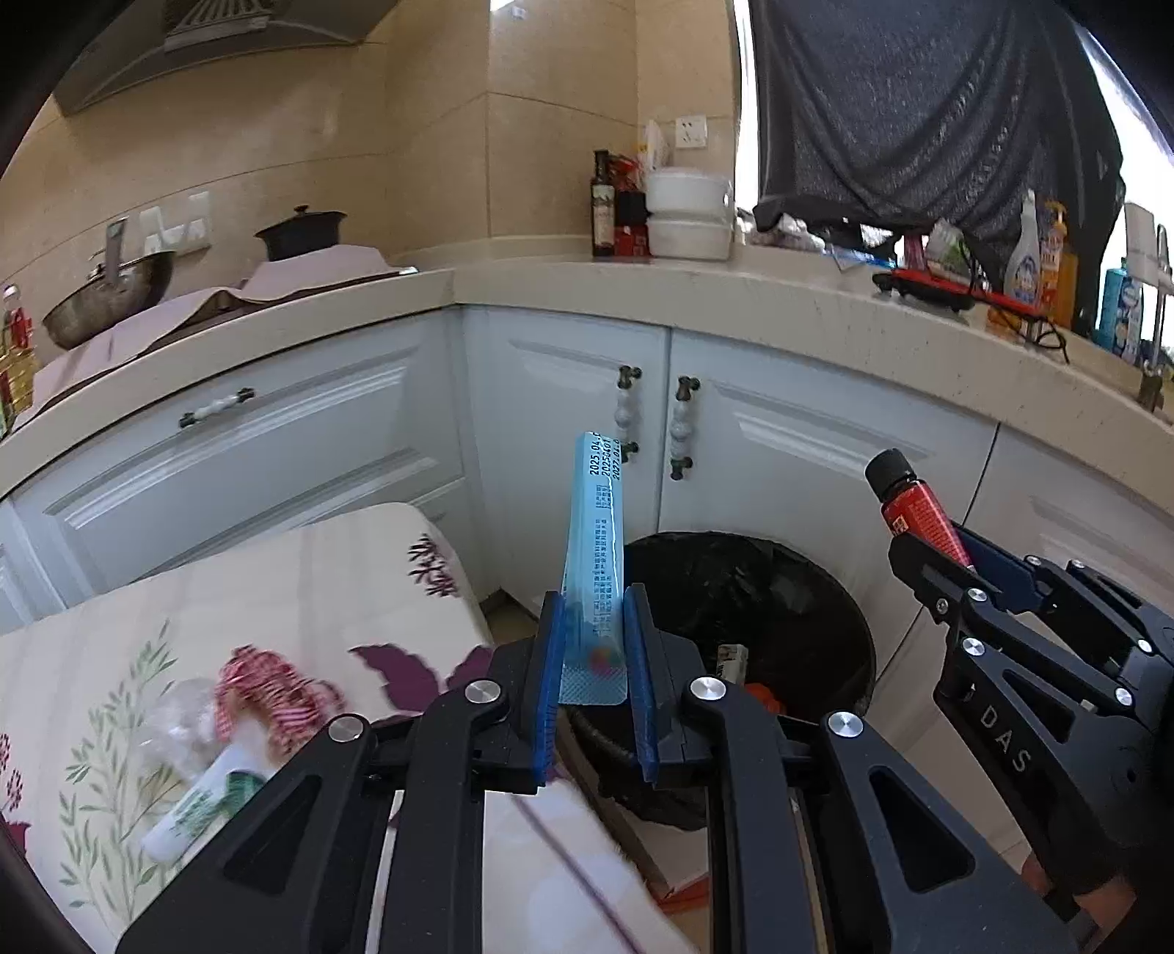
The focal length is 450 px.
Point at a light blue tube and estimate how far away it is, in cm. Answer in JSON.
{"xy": [593, 667], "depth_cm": 11.6}
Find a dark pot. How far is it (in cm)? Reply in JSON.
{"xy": [303, 233], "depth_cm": 60.7}
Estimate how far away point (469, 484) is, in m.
0.836
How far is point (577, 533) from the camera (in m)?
0.136
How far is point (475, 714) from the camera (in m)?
0.071
